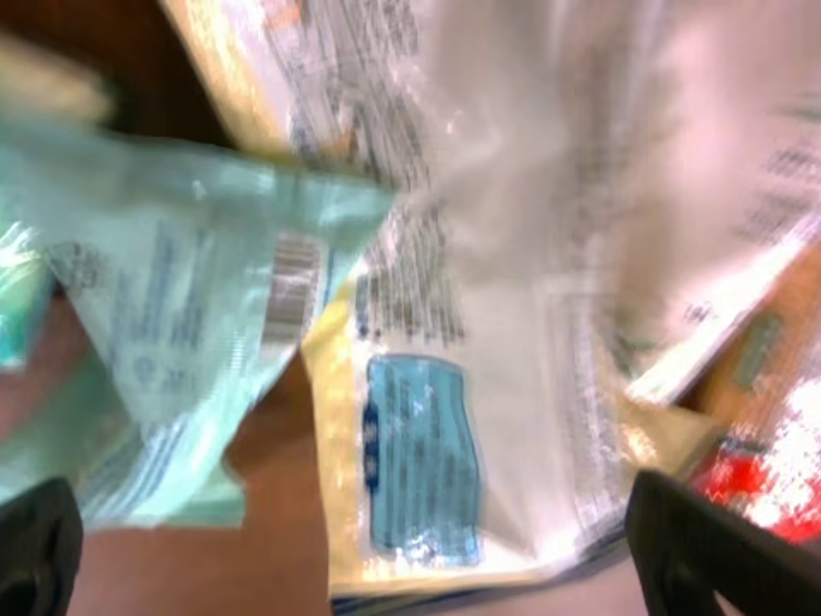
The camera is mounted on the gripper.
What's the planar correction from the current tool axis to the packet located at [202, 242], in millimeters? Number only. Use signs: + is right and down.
(-32, -33)
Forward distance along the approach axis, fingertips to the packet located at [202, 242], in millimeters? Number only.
41
